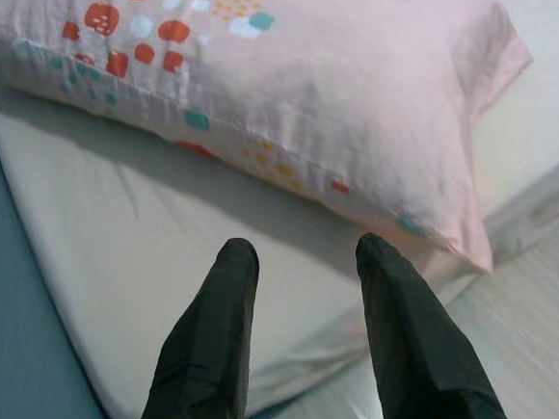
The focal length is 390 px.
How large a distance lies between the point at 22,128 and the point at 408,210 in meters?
0.50

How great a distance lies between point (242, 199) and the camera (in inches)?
17.93

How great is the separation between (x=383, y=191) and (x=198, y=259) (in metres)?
0.21

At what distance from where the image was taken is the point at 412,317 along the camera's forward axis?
0.07 m

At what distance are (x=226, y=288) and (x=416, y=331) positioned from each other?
0.118 feet

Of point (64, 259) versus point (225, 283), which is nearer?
point (225, 283)

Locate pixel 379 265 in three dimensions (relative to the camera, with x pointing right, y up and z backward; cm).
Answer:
(2.2, -1.3, -8.9)

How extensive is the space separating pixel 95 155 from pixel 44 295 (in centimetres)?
18.2

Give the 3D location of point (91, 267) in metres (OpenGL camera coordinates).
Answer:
(-0.202, -0.062, -0.418)

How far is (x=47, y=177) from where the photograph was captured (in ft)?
1.57

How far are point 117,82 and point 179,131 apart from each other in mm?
87

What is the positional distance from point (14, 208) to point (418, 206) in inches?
17.90

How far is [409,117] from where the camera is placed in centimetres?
34.0

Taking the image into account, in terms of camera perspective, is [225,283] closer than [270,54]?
Yes

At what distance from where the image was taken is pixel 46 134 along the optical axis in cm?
51.6

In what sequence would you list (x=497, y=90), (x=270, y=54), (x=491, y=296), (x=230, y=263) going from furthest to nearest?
(x=491, y=296) → (x=497, y=90) → (x=270, y=54) → (x=230, y=263)

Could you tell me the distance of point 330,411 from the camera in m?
0.72

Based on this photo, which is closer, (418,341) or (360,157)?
(418,341)

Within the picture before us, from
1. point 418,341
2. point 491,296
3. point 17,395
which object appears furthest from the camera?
point 491,296

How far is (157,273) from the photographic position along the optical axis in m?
0.41

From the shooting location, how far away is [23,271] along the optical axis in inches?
15.40

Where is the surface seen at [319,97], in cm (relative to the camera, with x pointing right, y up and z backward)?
(3.5, 9.8, -34.9)

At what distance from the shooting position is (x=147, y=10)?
0.41 metres
